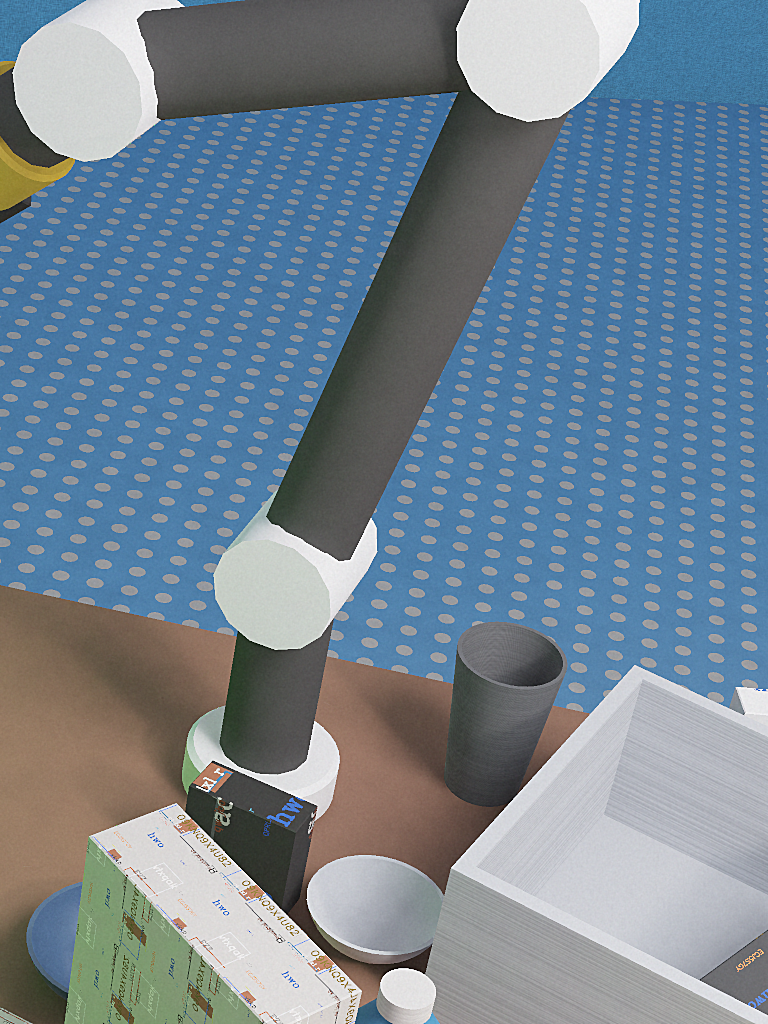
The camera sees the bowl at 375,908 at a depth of 1.4 meters.
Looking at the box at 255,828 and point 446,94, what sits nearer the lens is the box at 255,828.
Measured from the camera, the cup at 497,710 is 1.5 meters away.
